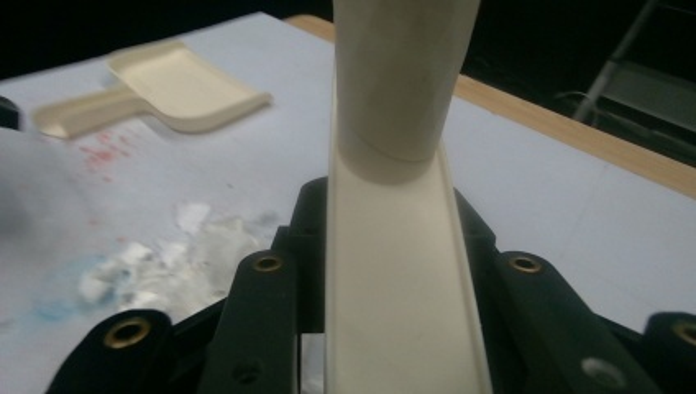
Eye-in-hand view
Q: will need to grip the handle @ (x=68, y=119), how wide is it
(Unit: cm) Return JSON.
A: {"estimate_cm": 2.9}
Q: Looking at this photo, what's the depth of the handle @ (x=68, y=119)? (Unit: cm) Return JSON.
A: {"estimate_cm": 30.2}
